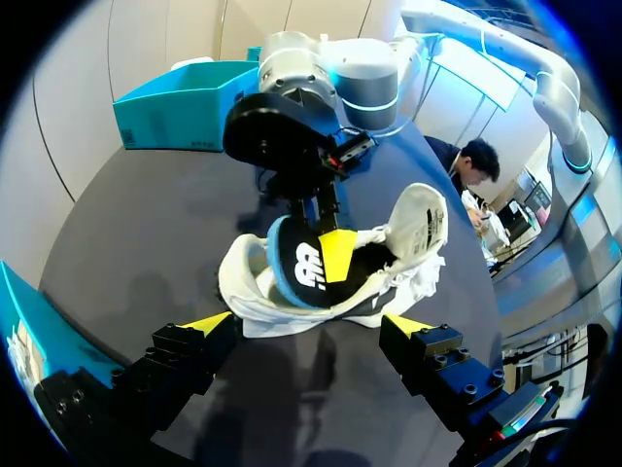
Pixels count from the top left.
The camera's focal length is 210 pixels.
Of the point at (458, 129) and the point at (363, 360), which has the smaller depth?
A: the point at (458, 129) B: the point at (363, 360)
B
From where this photo was taken, how far away is the point at (297, 123)?
A: 84 millimeters B: 137 millimeters
B
At what distance from the camera does the point at (213, 153) appear?
A: 362 millimeters B: 214 millimeters
A
Which is closest to the camera between the point at (223, 372) and the point at (143, 259)?
A: the point at (143, 259) B: the point at (223, 372)
B
